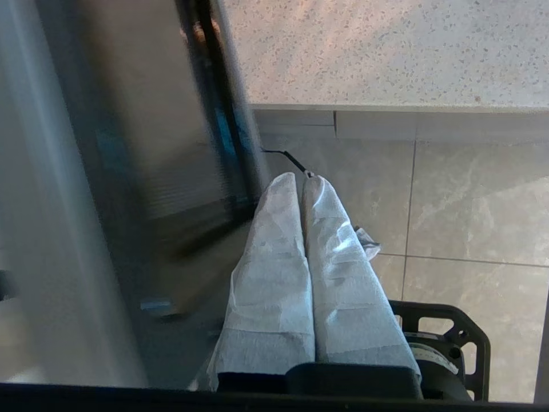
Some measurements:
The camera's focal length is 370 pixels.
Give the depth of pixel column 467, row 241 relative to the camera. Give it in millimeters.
1100 millimeters

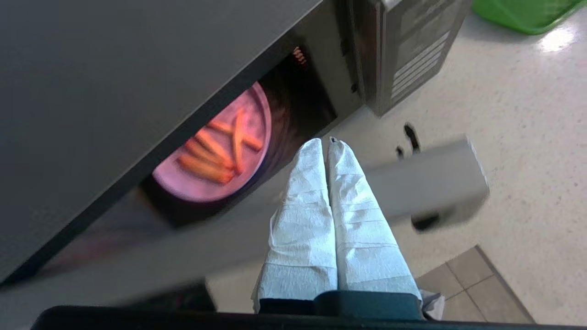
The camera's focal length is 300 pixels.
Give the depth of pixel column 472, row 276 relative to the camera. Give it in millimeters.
387 millimeters

